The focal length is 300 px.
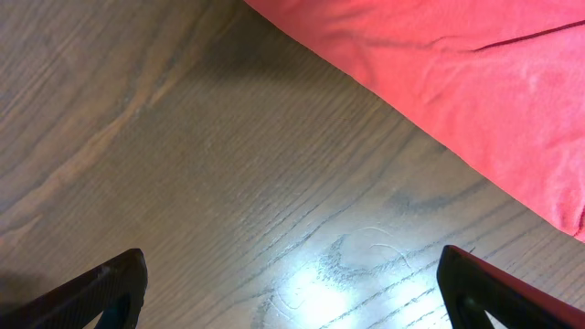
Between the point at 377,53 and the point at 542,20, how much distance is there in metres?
0.112

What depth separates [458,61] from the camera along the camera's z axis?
0.211m

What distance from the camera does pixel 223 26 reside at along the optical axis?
226 mm

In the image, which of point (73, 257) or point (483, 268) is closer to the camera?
point (483, 268)

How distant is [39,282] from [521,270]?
0.404 meters

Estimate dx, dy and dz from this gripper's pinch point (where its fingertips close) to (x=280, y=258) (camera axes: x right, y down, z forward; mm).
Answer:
(-8, 42, 146)

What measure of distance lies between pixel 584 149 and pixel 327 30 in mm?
202

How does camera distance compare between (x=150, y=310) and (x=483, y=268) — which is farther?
(x=150, y=310)

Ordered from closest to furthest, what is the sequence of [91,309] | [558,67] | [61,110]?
[91,309], [558,67], [61,110]

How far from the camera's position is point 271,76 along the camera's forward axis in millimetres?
226

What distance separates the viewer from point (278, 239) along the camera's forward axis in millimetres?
239

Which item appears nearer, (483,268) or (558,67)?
(483,268)

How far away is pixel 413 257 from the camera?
0.230 meters

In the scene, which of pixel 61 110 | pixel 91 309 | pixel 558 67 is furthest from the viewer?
pixel 61 110

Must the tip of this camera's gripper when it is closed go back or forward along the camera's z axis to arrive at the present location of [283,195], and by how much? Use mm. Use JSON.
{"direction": "forward", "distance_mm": 140}

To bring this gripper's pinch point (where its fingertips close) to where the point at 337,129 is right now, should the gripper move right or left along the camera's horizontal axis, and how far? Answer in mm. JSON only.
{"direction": "right", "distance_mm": 37}

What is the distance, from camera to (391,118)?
22.1 centimetres

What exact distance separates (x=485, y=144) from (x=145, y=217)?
0.273 m

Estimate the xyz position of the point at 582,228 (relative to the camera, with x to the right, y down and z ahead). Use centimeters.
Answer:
(21.0, 4.7, 21.1)

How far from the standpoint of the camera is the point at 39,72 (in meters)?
0.244

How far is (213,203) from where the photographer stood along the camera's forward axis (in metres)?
0.241

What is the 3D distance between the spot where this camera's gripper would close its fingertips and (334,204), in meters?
0.141

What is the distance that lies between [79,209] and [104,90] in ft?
0.346

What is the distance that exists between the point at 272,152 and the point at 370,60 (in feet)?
0.326

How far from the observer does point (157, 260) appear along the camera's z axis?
0.251 metres

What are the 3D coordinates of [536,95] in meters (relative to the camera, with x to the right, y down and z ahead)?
(0.175, -0.048, 0.209)

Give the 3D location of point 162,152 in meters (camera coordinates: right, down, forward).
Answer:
(-0.104, -0.009, 0.241)
